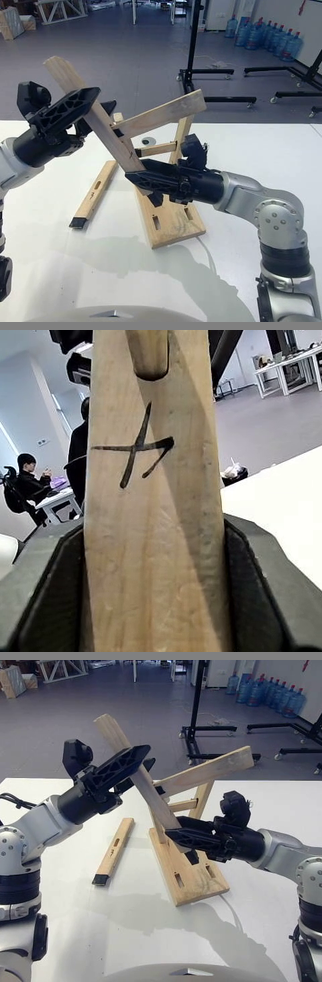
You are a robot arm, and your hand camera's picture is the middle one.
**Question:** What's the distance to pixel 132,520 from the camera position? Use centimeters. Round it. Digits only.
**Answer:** 8

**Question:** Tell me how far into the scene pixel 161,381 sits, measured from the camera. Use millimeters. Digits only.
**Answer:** 95

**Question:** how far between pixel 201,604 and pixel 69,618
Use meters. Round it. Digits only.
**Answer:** 0.04

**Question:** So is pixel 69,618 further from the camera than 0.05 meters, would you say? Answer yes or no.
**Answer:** Yes.

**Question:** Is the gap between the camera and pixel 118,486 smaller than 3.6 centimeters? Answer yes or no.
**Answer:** No.

